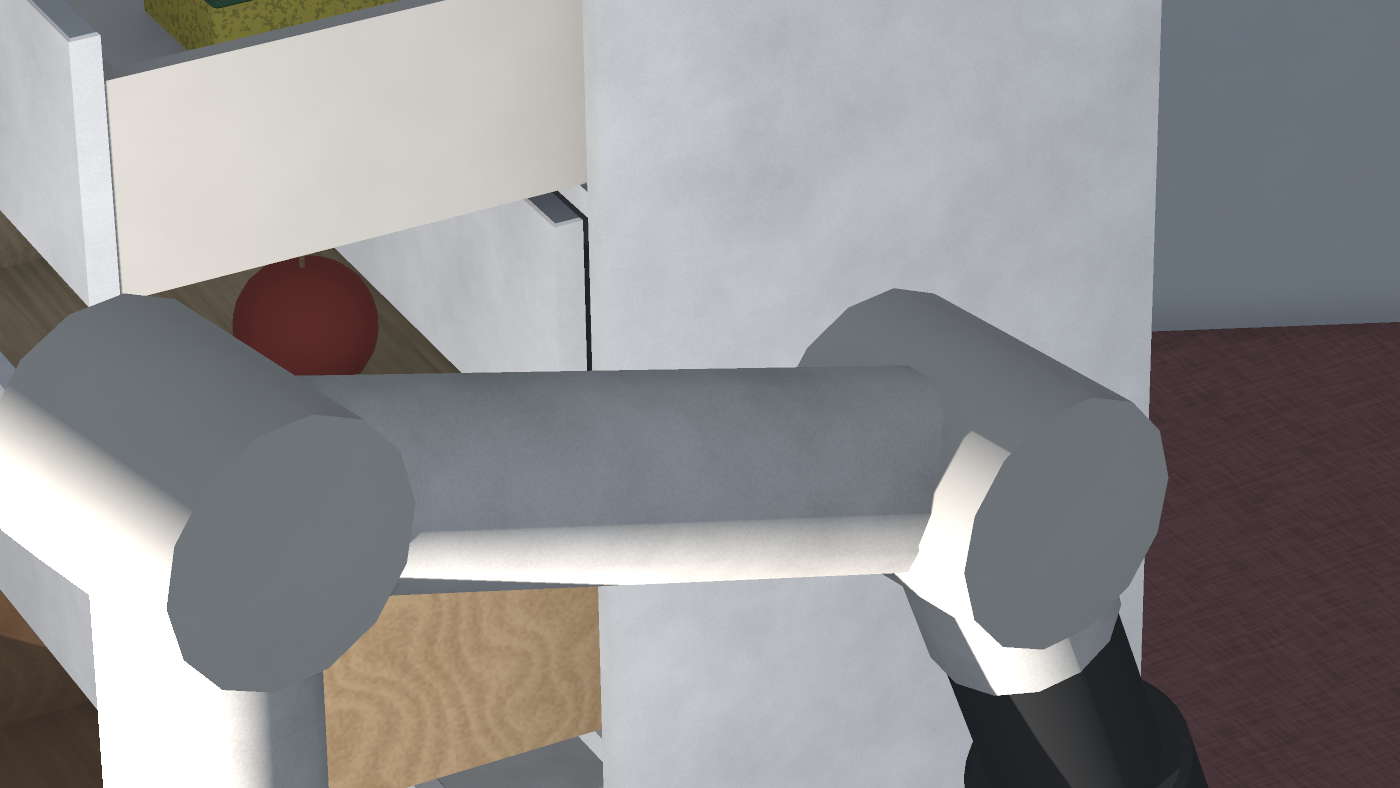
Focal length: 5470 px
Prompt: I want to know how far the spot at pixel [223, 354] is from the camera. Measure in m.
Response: 1.39 metres.

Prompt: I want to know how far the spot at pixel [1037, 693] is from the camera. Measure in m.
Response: 1.58 metres.

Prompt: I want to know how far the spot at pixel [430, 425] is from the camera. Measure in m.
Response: 1.41 metres.

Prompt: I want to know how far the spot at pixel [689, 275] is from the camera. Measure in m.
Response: 2.06 metres.

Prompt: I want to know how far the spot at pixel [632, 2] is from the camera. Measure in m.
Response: 1.99 metres.

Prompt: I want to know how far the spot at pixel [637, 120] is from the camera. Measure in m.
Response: 2.02 metres.

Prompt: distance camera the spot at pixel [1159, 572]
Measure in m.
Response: 4.02 metres.

